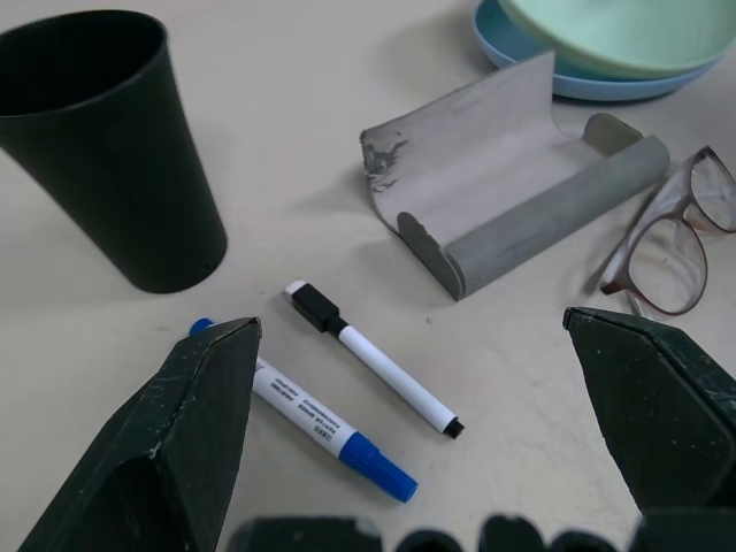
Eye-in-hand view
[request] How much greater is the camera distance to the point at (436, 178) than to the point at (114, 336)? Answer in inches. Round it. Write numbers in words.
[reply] two inches
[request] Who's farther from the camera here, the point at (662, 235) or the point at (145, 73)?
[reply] the point at (662, 235)
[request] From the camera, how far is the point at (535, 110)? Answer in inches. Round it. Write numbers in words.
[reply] twelve inches
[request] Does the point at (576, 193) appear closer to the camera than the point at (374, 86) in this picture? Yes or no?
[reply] yes
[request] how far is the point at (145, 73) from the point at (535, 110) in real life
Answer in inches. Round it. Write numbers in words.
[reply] nine inches
